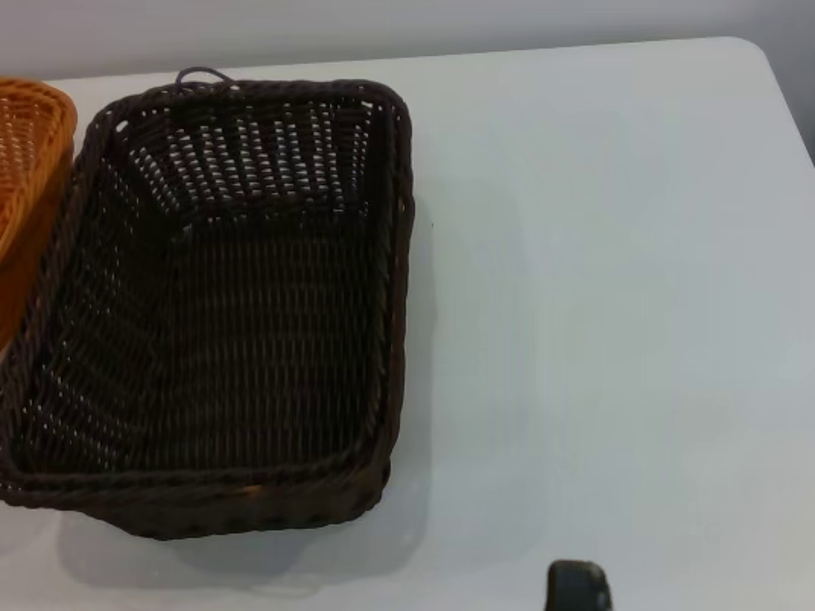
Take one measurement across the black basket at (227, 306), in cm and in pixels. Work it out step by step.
Real size ≈ 20.5 cm
Opposite edges: (32, 295), (405, 317)
Size in the image = √((405 - 32)² + (317 - 295)²) = 374 px
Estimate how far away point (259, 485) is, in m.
0.43
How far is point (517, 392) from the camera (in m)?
0.56
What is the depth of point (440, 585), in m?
0.49
